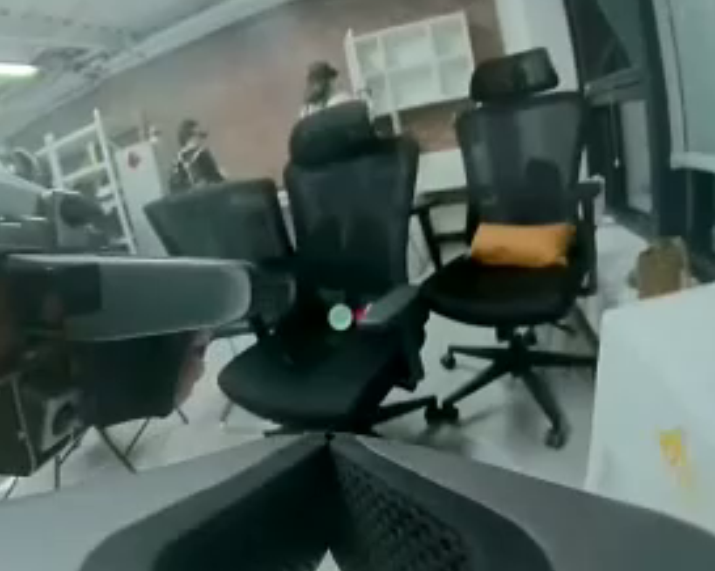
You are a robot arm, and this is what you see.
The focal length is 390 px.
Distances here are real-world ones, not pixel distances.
How much distance lies between the point at [231, 6] and the point at [357, 64], point to point?
Answer:
around 1.26 meters
What's the as-the-crow-flies distance from the point at [140, 134] to the point at [310, 368]?
Answer:
around 3.85 meters
I need to know: is the point at [234, 45] over 5.3 meters from the camera? True or false?
Answer:
false
Quick one: depth of the point at [357, 64]?
Answer:
around 2.96 meters
The point at [82, 64] is how far from the camera?
Answer:
around 3.22 meters
Is the point at [443, 168] in front of the point at [310, 368], as seen from the camera? True or false?
Answer:
false
What's the range from the camera to the point at [231, 6]?
Answer:
around 2.85 meters
depth of the point at [140, 134]
Answer:
around 3.69 meters
